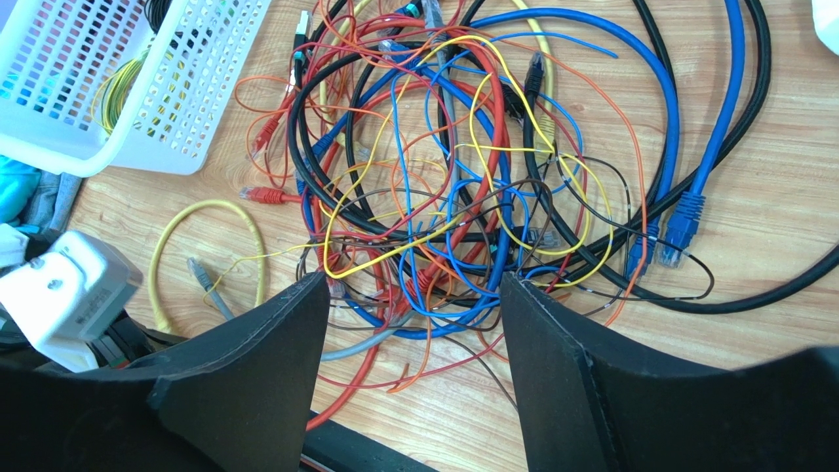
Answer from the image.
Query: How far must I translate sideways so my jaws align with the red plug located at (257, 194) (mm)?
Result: Roughly 138 mm left.
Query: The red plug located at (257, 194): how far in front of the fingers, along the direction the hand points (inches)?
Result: Roughly 7 in.
